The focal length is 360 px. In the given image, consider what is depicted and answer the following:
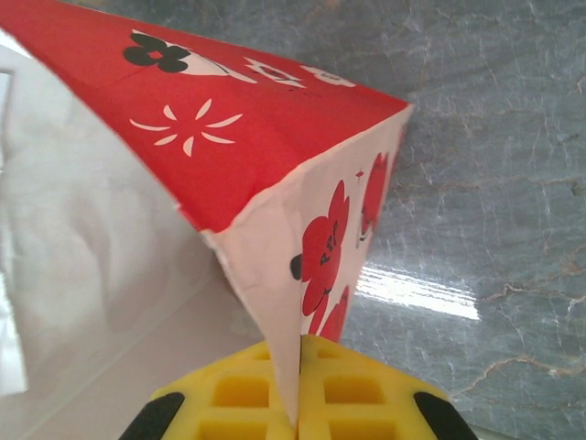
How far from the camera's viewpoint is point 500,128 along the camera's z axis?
0.273 metres

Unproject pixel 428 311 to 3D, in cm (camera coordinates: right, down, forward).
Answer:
(12.0, 8.5, 32.3)

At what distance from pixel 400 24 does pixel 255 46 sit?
0.125 meters

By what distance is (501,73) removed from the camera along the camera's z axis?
265 millimetres

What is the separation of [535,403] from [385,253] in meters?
0.183

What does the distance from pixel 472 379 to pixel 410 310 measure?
0.083 meters

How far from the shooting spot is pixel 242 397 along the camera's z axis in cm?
7.1

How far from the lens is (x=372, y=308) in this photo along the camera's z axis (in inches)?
13.40

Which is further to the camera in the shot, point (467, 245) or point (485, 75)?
point (467, 245)

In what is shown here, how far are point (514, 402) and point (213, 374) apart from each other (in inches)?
13.81

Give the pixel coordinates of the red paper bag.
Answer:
[275,137]

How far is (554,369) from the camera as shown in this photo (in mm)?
299

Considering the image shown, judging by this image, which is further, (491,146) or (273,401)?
(491,146)

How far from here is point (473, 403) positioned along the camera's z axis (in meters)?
0.329

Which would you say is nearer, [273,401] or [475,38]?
[273,401]

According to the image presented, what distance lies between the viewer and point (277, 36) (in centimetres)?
31.2

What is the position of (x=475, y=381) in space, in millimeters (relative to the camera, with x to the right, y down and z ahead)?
(163, 150, 324)

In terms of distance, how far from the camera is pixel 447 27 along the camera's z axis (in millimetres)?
269
